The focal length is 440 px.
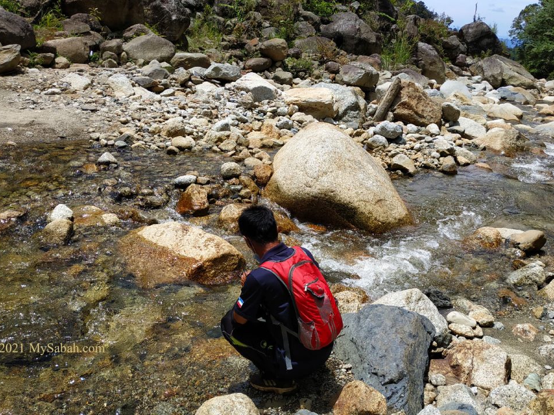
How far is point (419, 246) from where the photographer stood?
602 centimetres

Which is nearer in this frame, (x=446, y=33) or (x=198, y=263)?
(x=198, y=263)

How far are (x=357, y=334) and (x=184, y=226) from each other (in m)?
2.63

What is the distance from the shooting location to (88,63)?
42.0ft

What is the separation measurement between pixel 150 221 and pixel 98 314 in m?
2.14

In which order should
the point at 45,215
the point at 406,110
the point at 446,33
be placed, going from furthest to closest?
the point at 446,33
the point at 406,110
the point at 45,215

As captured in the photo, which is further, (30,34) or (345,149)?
(30,34)

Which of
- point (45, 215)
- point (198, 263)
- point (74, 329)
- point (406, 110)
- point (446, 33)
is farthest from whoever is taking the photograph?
point (446, 33)

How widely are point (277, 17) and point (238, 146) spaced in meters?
11.8

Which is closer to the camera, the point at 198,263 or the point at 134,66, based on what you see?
the point at 198,263

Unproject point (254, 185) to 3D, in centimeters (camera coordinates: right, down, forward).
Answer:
(-37, -36, 726)

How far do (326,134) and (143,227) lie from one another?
313cm

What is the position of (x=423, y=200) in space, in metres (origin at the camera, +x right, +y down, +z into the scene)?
(2.57, -0.12, 7.62)

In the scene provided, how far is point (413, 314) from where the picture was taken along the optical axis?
3615 millimetres

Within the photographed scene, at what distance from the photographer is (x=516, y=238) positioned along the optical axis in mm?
6001

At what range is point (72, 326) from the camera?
3921 mm

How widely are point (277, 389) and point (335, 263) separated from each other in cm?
261

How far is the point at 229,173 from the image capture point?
745 centimetres

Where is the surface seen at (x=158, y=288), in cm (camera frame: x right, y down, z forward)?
(-119, 82, 457)

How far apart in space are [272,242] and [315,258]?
2775 millimetres

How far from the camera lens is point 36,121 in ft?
30.4

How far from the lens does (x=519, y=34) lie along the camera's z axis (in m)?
29.8

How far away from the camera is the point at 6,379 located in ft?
10.7
